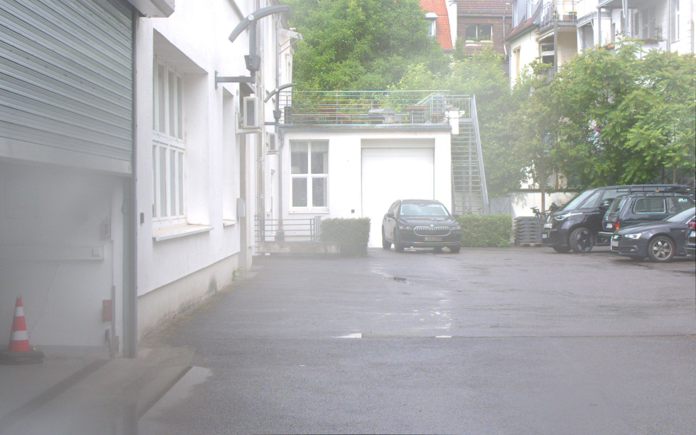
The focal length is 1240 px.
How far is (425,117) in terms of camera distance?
5050 cm

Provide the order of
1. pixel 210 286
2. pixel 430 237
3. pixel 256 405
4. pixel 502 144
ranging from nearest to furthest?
1. pixel 256 405
2. pixel 210 286
3. pixel 430 237
4. pixel 502 144

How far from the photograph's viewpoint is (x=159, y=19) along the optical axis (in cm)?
1232

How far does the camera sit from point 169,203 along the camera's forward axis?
15.0 m

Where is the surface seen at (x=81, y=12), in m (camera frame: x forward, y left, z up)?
(9.08, 1.93, 1.45)

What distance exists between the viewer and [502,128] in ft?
170

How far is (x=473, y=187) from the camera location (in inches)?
1851

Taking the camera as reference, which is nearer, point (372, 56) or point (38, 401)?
point (38, 401)

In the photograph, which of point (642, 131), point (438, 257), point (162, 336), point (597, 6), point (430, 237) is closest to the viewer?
point (162, 336)

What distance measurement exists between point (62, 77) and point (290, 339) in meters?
4.67

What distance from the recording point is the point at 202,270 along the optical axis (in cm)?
1572

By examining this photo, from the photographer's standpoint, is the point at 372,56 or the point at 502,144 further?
the point at 372,56

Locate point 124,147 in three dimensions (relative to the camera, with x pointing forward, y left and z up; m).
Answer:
(10.74, 1.91, 0.57)

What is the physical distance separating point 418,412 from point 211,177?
895 centimetres

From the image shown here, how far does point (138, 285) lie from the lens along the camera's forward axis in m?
11.6

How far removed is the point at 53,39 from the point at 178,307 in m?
6.16

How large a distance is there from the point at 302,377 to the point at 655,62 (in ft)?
133

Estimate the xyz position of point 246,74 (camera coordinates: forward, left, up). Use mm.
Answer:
(21418, 1708, 2369)

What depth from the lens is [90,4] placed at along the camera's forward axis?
9385 mm

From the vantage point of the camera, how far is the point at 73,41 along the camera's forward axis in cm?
903

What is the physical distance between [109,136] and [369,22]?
203 ft

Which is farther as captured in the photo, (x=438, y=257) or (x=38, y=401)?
(x=438, y=257)

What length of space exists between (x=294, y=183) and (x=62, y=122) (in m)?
32.4
